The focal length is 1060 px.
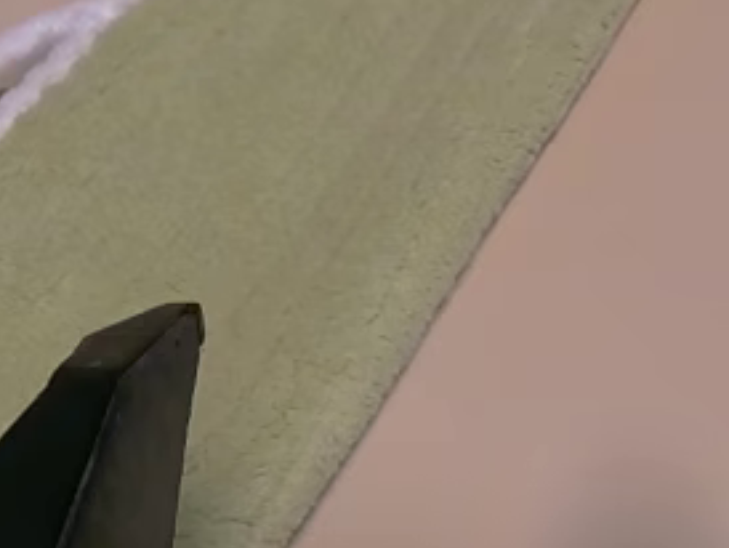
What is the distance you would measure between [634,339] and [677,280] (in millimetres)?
18

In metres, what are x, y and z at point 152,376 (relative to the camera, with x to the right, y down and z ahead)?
(-0.022, 0.011, 0.110)

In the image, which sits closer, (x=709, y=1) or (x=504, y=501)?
(x=504, y=501)

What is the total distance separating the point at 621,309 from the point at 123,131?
0.381 ft

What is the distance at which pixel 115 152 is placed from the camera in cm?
23.3

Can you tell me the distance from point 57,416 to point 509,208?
150 millimetres

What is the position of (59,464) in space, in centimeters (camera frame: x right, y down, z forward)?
(-2.6, 1.6, 9.1)

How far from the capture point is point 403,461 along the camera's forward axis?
0.642ft

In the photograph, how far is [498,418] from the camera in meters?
0.200

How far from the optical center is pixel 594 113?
0.817 ft

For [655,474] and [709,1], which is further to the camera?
[709,1]

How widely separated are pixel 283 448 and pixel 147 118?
88 millimetres

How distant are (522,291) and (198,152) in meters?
0.078

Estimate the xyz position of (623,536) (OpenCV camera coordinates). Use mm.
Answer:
(45, 46, 183)

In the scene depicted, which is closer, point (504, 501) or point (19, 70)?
point (504, 501)

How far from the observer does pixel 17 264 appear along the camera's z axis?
0.216 m

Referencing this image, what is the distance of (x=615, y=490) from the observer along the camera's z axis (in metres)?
0.189

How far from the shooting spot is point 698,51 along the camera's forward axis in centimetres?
26.1

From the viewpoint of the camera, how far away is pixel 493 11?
0.266 m

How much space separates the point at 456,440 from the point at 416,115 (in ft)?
0.267

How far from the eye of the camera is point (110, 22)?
0.262 m
